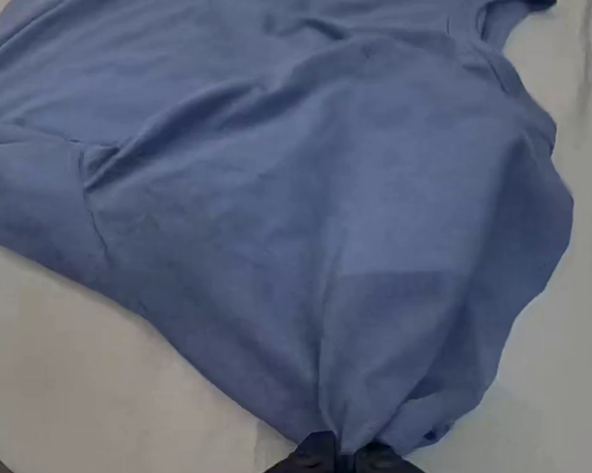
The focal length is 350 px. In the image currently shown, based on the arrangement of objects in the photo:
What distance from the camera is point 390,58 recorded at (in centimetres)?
16.3

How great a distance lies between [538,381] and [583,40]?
0.913 ft

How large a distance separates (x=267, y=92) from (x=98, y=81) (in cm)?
13.2

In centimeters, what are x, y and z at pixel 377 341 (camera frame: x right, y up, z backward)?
(2.5, -3.3, -10.6)

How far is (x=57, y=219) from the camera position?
158mm

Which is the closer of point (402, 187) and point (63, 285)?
point (402, 187)

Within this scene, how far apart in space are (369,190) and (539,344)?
0.10m

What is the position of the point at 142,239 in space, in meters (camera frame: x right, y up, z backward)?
(-0.066, 0.000, -0.144)

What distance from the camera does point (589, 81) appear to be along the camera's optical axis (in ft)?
0.59

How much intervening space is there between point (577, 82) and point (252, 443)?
0.29 metres

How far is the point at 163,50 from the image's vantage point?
0.679 ft

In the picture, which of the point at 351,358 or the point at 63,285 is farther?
the point at 63,285

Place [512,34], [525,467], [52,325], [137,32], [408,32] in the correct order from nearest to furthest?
[525,467] → [52,325] → [408,32] → [512,34] → [137,32]

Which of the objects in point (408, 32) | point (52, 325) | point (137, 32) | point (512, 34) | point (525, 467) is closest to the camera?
point (525, 467)

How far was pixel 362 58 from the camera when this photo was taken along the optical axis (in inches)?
6.50

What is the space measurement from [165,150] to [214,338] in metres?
0.09

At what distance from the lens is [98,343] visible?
144mm

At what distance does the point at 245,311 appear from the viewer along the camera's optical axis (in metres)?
0.13

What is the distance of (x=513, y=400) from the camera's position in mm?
112

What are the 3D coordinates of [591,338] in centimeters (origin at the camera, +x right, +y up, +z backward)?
(13.2, -4.2, -11.7)

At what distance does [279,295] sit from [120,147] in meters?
0.12

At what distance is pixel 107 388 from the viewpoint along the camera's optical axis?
13.5 centimetres
